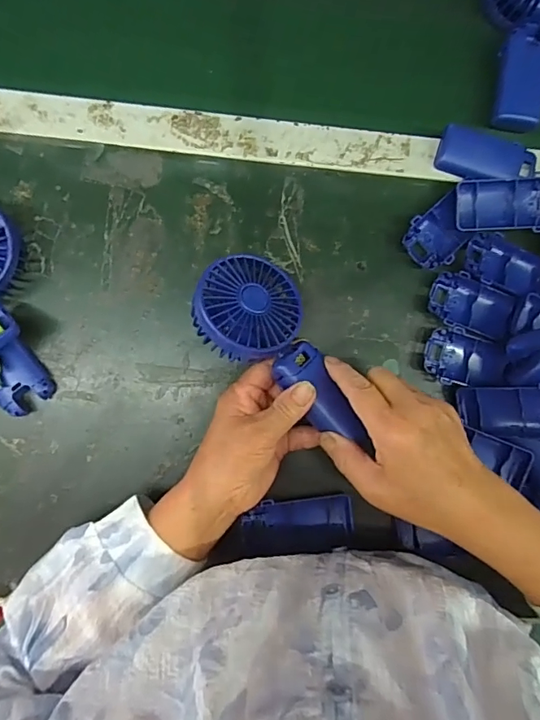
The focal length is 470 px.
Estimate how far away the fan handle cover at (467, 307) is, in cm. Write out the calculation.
Endpoints: (429, 291), (513, 319)
True size ≈ 8.1 cm
Size in the image = √((513 - 429)² + (319 - 291)²) = 89 px
Distance from the camera = focal length · true size / size in the image = 470 · 8.1 / 89 = 42.8 cm
